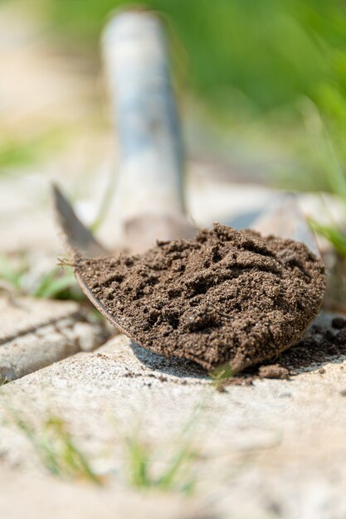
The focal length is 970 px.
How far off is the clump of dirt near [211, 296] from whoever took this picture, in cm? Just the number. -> 27.0
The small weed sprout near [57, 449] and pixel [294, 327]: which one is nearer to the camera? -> small weed sprout near [57, 449]
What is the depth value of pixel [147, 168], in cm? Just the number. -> 38.6
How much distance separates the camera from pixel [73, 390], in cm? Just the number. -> 25.4
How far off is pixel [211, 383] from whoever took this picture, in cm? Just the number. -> 25.6
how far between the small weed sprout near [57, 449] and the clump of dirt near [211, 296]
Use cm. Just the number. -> 6.8
